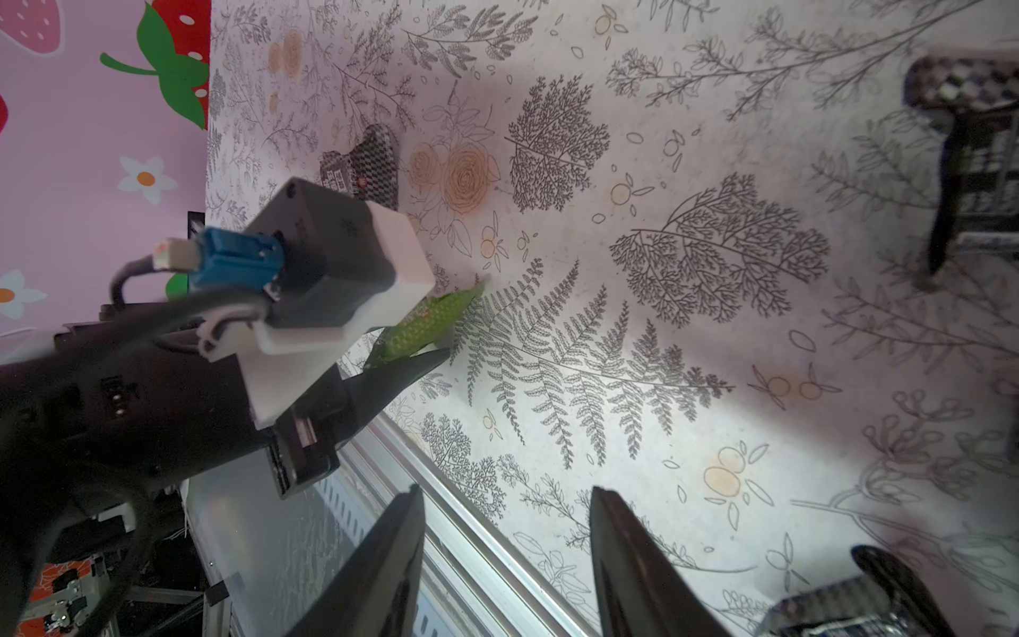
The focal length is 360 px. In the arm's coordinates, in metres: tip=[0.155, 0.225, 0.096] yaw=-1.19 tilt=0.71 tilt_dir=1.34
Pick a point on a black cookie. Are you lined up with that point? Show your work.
Black cookie: pixel (364, 164)
Where the gripper would land if lowered vertically: (617, 412)
Gap right in the image ~ -0.186 m
Gap up in the image ~ 0.136 m
Image right, in the arm's axes = (cos(yaw), sin(yaw)) = (cos(-1.19), sin(-1.19)) = (0.372, -0.928)
Image up, in the arm's axes = (-sin(yaw), cos(yaw)) = (0.928, 0.372)
Move = gap right * image right + gap up * image up = -0.186 * (0.372, -0.928) + 0.136 * (0.928, 0.372) = (0.057, 0.223) m
New position = tip + move = (0.155, 0.225) + (0.057, 0.223) = (0.212, 0.448) m
Length of the move = sqrt(0.057**2 + 0.223**2) = 0.230 m
Lined up (within 0.02 m)? 0.230 >= 0.02, so no
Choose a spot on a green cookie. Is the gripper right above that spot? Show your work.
Green cookie: pixel (435, 320)
Where the gripper would land if lowered vertically: (617, 412)
Gap right in the image ~ -0.102 m
Gap up in the image ~ 0.035 m
Image right, in the arm's axes = (cos(yaw), sin(yaw)) = (cos(-1.19), sin(-1.19)) = (0.372, -0.928)
Image up, in the arm's axes = (-sin(yaw), cos(yaw)) = (0.928, 0.372)
Move = gap right * image right + gap up * image up = -0.102 * (0.372, -0.928) + 0.035 * (0.928, 0.372) = (-0.005, 0.108) m
New position = tip + move = (0.155, 0.225) + (-0.005, 0.108) = (0.150, 0.333) m
Length of the move = sqrt((-0.005)**2 + 0.108**2) = 0.108 m
Lined up (within 0.02 m)? 0.108 >= 0.02, so no
